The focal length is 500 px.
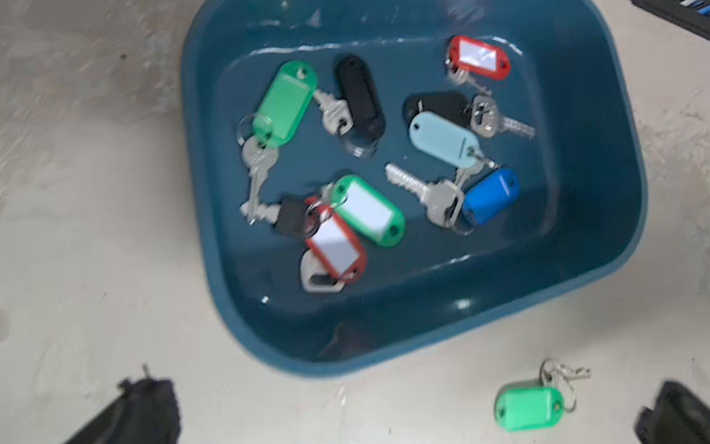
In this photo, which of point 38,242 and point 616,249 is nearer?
point 38,242

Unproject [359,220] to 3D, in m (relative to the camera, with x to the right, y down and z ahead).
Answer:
(0.003, -0.002, 0.277)

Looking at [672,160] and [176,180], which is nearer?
[176,180]

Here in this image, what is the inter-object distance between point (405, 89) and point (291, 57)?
2.75 inches

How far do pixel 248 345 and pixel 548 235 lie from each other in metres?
0.204

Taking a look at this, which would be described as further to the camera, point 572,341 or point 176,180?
point 572,341

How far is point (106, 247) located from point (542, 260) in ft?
0.746

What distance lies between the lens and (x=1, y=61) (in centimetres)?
23.3

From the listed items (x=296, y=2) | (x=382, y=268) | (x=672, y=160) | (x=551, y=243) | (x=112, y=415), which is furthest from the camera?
(x=672, y=160)

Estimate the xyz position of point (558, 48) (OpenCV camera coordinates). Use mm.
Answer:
(132, -105, 297)

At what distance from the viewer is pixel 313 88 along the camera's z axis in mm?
269

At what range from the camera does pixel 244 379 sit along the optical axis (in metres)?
0.264

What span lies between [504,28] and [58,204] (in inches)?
10.28

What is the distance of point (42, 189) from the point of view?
0.238 meters

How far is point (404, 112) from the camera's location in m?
0.291

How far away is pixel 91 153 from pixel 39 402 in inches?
3.86

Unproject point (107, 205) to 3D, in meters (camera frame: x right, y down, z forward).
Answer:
(-0.112, -0.010, 0.246)

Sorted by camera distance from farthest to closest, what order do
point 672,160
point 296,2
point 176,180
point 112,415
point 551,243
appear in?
point 672,160 > point 551,243 > point 176,180 > point 296,2 > point 112,415

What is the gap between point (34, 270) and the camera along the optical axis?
0.238 metres

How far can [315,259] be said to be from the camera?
273mm

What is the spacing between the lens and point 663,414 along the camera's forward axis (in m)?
0.094

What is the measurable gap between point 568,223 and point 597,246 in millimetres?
36

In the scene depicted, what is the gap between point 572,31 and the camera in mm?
280
